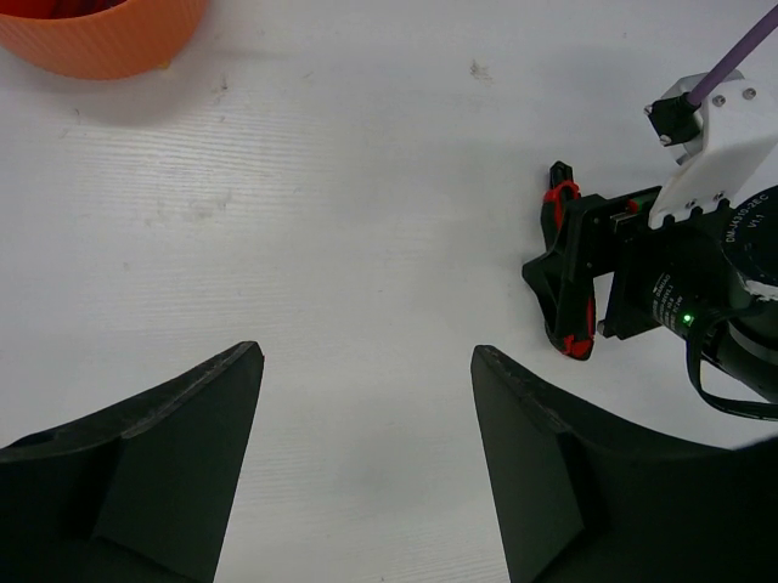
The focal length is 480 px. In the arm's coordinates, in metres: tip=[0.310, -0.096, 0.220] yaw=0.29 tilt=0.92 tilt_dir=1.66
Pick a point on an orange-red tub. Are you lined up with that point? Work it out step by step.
Orange-red tub: at (105, 30)
Spot straight below the gripper: (306, 323)
Offset right in the image ≈ -0.112 m
Offset up in the image ≈ 0.156 m
Image right, in the arm's axes = (cos(yaw), sin(yaw)) = (cos(0.29), sin(0.29)) = (0.958, 0.286)
Image up, in the arm's axes = (-sin(yaw), cos(yaw)) = (-0.286, 0.958)
Move = offset right · image right + offset up · image up = -0.112 · (0.958, 0.286) + 0.156 · (-0.286, 0.958) = (-0.152, 0.117) m
Target = tip + move = (0.310, -0.096) + (-0.152, 0.117) = (0.158, 0.021) m
Distance to move = √((-0.152)² + 0.117²) = 0.192 m
Lined up (within 0.02 m)? 0.192 ≥ 0.02, so no
